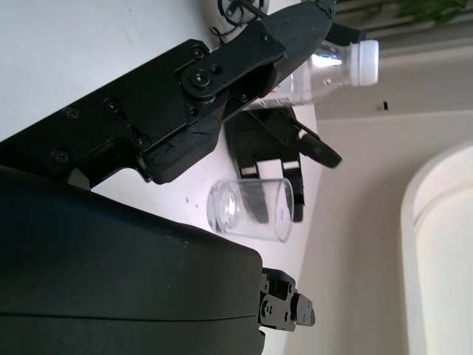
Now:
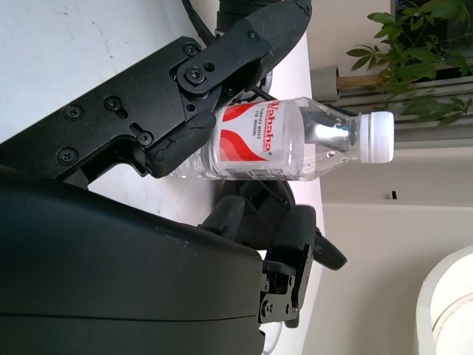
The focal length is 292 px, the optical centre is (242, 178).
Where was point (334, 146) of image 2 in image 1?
[330, 73]
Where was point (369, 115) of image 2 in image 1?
[358, 45]
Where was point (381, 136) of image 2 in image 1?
[368, 63]
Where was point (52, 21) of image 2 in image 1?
out of view
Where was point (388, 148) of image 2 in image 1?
[373, 72]
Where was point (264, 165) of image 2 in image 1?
[274, 96]
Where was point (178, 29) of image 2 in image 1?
out of view
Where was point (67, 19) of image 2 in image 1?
out of view
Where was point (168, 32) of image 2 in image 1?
out of view
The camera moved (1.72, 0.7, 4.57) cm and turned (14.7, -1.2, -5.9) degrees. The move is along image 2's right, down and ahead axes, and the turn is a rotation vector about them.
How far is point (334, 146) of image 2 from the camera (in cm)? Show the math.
In image 1: (330, 73)
Lens distortion: small
With the camera's turn undone = (330, 73) rotated by (-14.7, 1.2, 5.9) degrees = (338, 161)
Parallax in y = 161 - 146 = 15 px
Pixels from centre = 161 - 178 = -17 px
Depth = (focal length × move down - pixels from centre × move ahead) / parallax = (292 × 0.7 - (-17) × 4.57) / 15 = (204.4 - (-77.69)) / 15 = 282.09 / 15 = 18.8 cm
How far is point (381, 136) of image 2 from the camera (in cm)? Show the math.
In image 1: (368, 63)
Lens distortion: small
With the camera's turn undone = (368, 63) rotated by (-14.7, 1.2, 5.9) degrees = (375, 155)
Parallax in y = 155 - 136 = 19 px
Pixels from centre = 155 - 178 = -23 px
Depth = (focal length × move down - pixels from centre × move ahead) / parallax = (292 × 0.7 - (-23) × 4.57) / 19 = (204.4 - (-105.11)) / 19 = 309.51 / 19 = 16.3 cm
